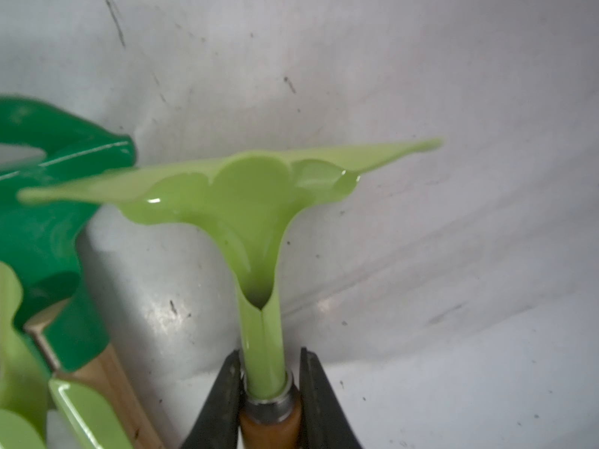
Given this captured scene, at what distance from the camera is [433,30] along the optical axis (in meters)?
0.080

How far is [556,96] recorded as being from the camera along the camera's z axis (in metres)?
0.092

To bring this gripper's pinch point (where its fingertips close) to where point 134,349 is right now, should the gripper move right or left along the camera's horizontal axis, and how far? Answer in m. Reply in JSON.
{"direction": "left", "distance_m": 0.051}

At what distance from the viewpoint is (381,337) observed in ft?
0.342

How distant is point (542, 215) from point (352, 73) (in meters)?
0.086

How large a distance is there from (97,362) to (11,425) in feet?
0.111

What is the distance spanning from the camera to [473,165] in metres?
0.093

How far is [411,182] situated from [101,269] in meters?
0.109

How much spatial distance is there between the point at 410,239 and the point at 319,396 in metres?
0.058

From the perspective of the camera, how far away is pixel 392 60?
8.0 centimetres

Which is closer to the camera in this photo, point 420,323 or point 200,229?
point 200,229

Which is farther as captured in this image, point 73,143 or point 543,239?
point 543,239

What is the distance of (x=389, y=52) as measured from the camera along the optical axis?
0.079 meters

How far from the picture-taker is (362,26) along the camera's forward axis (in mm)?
76

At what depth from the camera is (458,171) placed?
92mm

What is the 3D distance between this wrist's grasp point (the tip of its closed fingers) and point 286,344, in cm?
0.9

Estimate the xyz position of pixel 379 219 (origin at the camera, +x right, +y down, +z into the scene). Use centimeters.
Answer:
(2.7, -0.2, 9.2)

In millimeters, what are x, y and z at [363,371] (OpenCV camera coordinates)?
(26, 56, 107)

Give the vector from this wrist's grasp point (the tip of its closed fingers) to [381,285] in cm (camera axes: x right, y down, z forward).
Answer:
(4.0, -2.9, 0.4)

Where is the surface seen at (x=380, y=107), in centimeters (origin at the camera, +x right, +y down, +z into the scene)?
(2.5, -3.4, 8.2)

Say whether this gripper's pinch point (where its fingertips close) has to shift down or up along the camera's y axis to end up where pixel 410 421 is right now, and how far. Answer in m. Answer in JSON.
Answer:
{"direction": "down", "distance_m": 0.031}

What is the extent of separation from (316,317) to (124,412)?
7.2 centimetres

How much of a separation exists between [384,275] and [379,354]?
33mm

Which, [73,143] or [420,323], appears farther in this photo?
[420,323]

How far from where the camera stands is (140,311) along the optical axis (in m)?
0.084
